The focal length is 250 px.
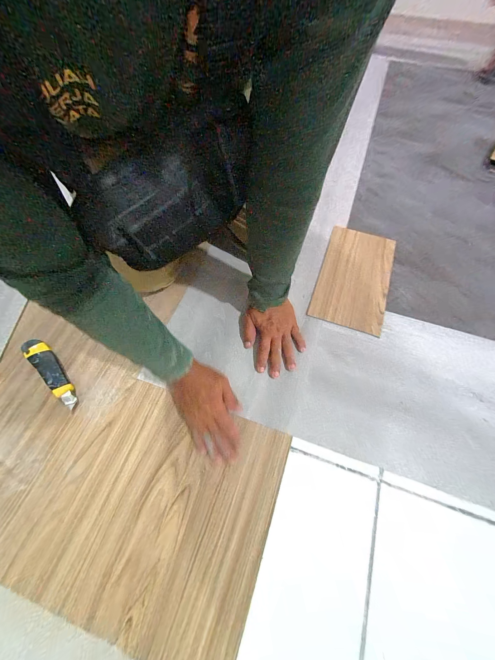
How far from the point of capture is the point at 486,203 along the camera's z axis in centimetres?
70.6

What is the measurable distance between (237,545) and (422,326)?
1.676ft

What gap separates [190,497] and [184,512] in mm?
20

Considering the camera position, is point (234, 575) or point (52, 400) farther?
point (52, 400)

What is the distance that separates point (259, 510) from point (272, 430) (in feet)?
0.378

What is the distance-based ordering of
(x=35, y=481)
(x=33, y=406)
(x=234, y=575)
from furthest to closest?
(x=33, y=406), (x=35, y=481), (x=234, y=575)

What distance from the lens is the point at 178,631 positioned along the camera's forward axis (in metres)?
0.322

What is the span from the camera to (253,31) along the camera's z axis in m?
0.224

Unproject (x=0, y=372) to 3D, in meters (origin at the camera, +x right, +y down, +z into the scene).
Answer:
(-0.469, 0.080, 0.468)

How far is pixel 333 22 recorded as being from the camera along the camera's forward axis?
195 mm

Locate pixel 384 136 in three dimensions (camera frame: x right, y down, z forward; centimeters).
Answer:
(45.8, -64.7, 82.6)

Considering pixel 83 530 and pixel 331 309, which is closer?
pixel 83 530

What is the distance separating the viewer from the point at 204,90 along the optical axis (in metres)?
0.258

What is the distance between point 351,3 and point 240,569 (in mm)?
606

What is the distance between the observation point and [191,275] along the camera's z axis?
0.556 meters

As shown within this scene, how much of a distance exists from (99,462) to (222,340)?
293mm

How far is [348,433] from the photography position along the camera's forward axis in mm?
429

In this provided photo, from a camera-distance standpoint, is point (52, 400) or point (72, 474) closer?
point (72, 474)

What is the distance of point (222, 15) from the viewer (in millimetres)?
222

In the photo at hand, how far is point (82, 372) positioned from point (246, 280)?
1.222 ft

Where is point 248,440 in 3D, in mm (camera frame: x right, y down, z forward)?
(2, 188, 421)

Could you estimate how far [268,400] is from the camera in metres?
0.448

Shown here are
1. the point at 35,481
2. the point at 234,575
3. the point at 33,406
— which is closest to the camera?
the point at 234,575
